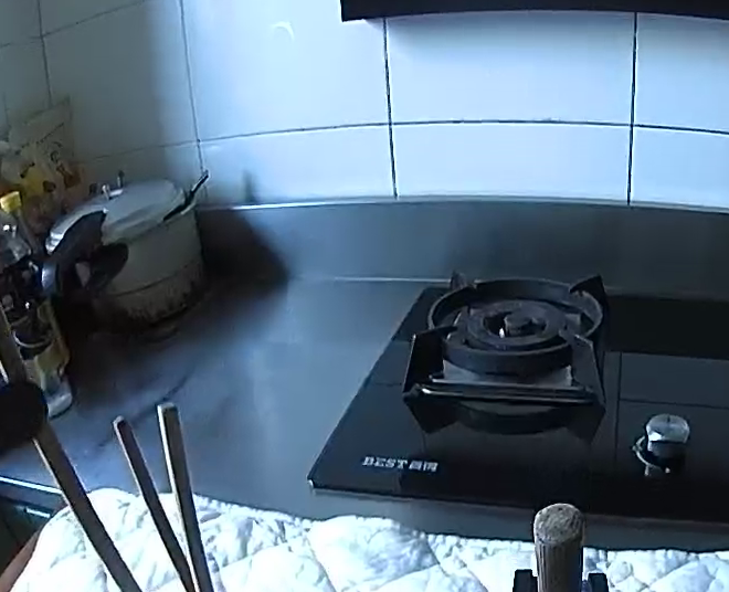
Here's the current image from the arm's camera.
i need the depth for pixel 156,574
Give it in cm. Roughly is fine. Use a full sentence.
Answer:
The depth of pixel 156,574 is 50 cm.
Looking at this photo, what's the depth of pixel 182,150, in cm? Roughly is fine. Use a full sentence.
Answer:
The z-distance from the camera to pixel 182,150 is 108 cm.
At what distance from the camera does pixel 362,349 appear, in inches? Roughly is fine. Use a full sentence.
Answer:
The depth of pixel 362,349 is 33 in.
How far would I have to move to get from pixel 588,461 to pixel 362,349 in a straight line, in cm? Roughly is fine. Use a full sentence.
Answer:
Pixel 362,349 lies at a distance from pixel 588,461 of about 33 cm.
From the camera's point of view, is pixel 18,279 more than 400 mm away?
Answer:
Yep.
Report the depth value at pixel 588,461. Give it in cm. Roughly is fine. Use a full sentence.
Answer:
From the lens, pixel 588,461 is about 57 cm away.
